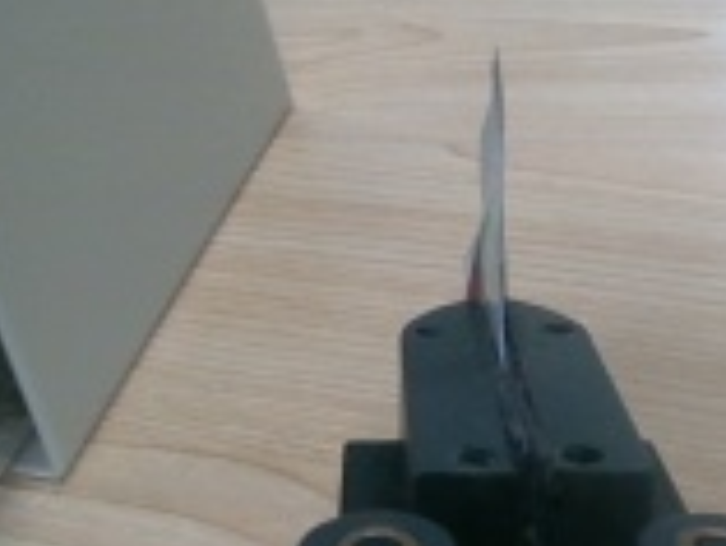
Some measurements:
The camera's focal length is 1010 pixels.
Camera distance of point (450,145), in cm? 25.0
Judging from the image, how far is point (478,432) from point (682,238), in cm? 13.8
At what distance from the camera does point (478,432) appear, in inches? 3.4
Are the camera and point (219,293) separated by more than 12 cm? yes
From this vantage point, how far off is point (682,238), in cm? 21.0
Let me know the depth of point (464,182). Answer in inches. 9.4
